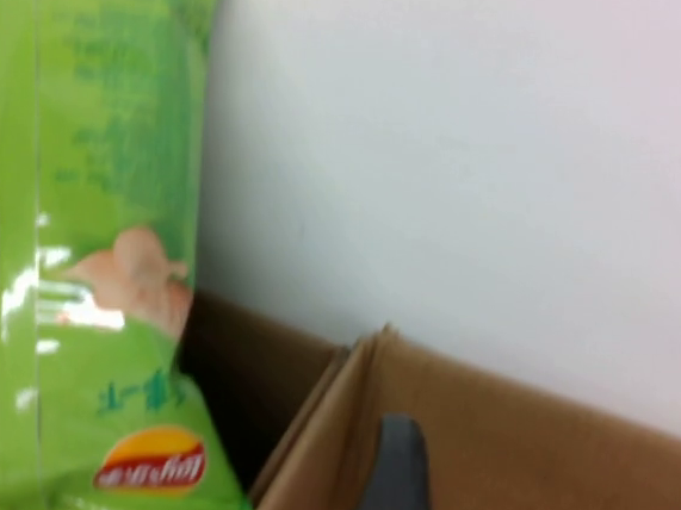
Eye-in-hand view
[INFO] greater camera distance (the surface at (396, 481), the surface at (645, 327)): surface at (645, 327)
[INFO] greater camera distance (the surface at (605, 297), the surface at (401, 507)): surface at (605, 297)
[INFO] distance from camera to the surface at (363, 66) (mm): 322
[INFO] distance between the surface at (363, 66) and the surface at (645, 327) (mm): 159
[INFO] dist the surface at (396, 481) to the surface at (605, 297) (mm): 211
